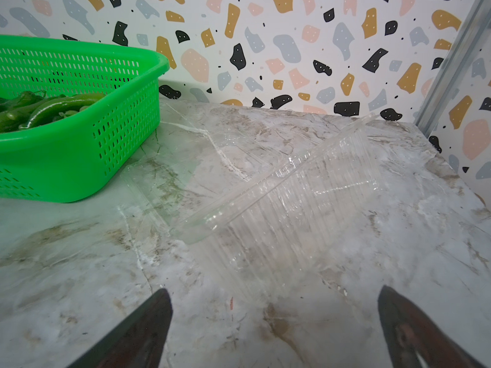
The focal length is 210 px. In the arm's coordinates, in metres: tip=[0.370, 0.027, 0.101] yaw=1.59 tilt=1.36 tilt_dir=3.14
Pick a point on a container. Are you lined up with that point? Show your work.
Container: at (199, 195)
Where the gripper would land, going straight down: (266, 358)
Offset right in the image ≈ -0.088 m
Offset up in the image ≈ 0.146 m
Image right, in the arm's axes = (cos(yaw), sin(yaw)) = (cos(1.59), sin(1.59)) = (-0.019, 1.000)
Image up, in the arm's axes = (-sin(yaw), cos(yaw)) = (-1.000, -0.019)
Move = offset right × image right + offset up × image up = -0.088 × (-0.019, 1.000) + 0.146 × (-1.000, -0.019) = (-0.144, -0.091) m
Goal = tip + move = (0.370, 0.027) + (-0.144, -0.091) = (0.226, -0.064) m
Length of the move = √((-0.144)² + (-0.091)²) = 0.170 m
Lined up (within 0.02 m)? 0.170 ≥ 0.02, so no
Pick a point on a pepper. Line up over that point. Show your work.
Pepper: at (59, 105)
Where the gripper would land, going straight down: (266, 358)
Offset right in the image ≈ -0.289 m
Offset up in the image ≈ 0.231 m
Image right, in the arm's axes = (cos(yaw), sin(yaw)) = (cos(1.59), sin(1.59)) = (-0.019, 1.000)
Image up, in the arm's axes = (-sin(yaw), cos(yaw)) = (-1.000, -0.019)
Move = offset right × image right + offset up × image up = -0.289 × (-0.019, 1.000) + 0.231 × (-1.000, -0.019) = (-0.226, -0.293) m
Goal = tip + move = (0.370, 0.027) + (-0.226, -0.293) = (0.144, -0.266) m
Length of the move = √((-0.226)² + (-0.293)²) = 0.370 m
Lined up before the move (within 0.02 m)? 0.370 ≥ 0.02, so no
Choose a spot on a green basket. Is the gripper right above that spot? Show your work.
Green basket: at (57, 161)
Where the gripper would land, going straight down: (266, 358)
Offset right in the image ≈ -0.201 m
Offset up in the image ≈ 0.117 m
Image right, in the arm's axes = (cos(yaw), sin(yaw)) = (cos(1.59), sin(1.59)) = (-0.019, 1.000)
Image up, in the arm's axes = (-sin(yaw), cos(yaw)) = (-1.000, -0.019)
Move = offset right × image right + offset up × image up = -0.201 × (-0.019, 1.000) + 0.117 × (-1.000, -0.019) = (-0.113, -0.203) m
Goal = tip + move = (0.370, 0.027) + (-0.113, -0.203) = (0.257, -0.176) m
Length of the move = √((-0.113)² + (-0.203)²) = 0.232 m
Lined up (within 0.02 m)? 0.232 ≥ 0.02, so no
